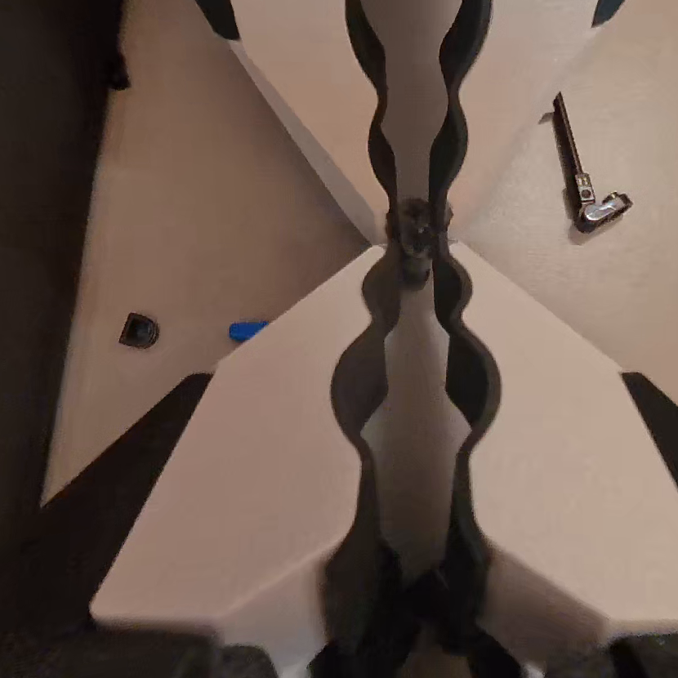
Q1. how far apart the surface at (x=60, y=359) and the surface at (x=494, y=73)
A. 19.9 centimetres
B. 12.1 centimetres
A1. B

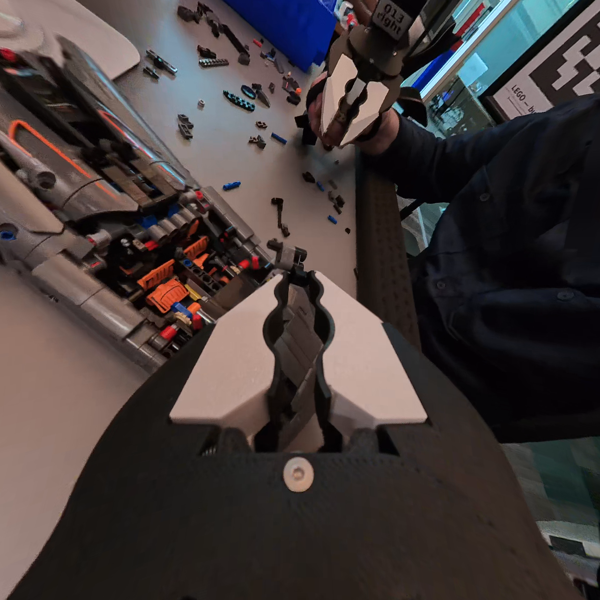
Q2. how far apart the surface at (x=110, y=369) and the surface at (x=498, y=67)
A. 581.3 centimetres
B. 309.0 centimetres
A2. A

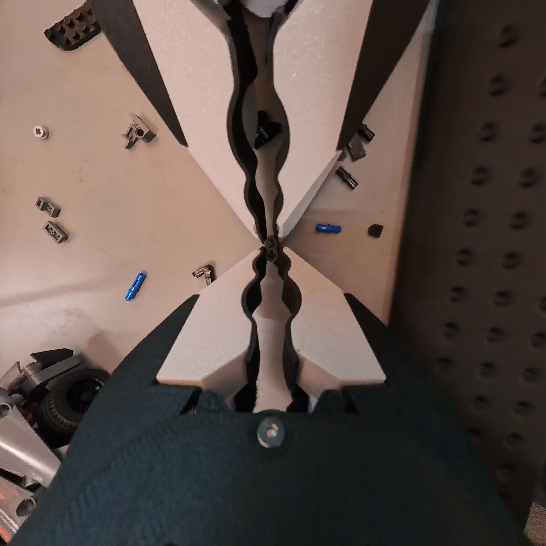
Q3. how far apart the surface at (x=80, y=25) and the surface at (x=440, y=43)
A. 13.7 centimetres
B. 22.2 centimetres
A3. B

